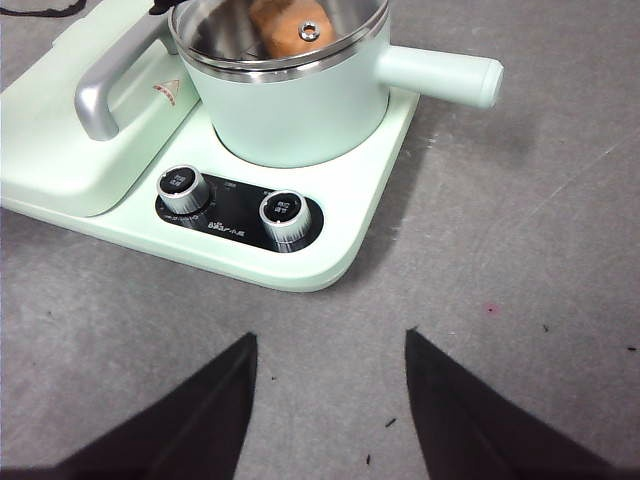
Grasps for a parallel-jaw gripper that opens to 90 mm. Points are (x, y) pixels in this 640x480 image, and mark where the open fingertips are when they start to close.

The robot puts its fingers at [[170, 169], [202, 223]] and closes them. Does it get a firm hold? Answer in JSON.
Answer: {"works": true}

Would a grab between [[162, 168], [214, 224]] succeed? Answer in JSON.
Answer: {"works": true}

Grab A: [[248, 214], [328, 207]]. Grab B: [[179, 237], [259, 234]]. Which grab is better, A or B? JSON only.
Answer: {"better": "A", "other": "finger_hits_object"}

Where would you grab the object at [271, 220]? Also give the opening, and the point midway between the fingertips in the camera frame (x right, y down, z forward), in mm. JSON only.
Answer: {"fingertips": [[249, 232], [324, 209]], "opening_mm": 55, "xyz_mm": [-29, -12, 318]}

